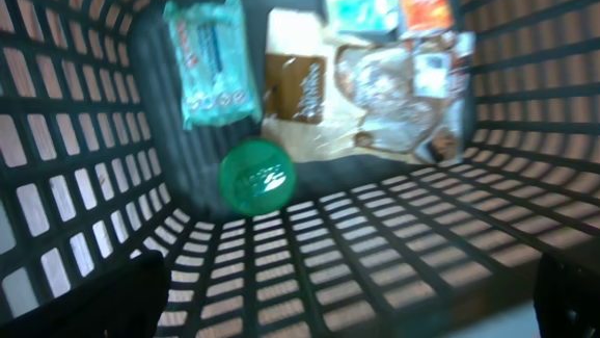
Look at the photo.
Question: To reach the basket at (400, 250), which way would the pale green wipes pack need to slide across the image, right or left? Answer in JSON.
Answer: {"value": "right"}

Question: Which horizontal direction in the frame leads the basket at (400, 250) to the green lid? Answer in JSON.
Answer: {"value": "left"}

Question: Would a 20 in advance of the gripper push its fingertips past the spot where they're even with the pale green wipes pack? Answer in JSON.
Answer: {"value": true}

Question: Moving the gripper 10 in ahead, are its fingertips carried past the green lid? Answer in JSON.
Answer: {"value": true}

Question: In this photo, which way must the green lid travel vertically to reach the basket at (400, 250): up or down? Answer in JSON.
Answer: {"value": "down"}

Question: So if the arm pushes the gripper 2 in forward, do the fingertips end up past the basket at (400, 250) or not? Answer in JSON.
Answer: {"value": false}

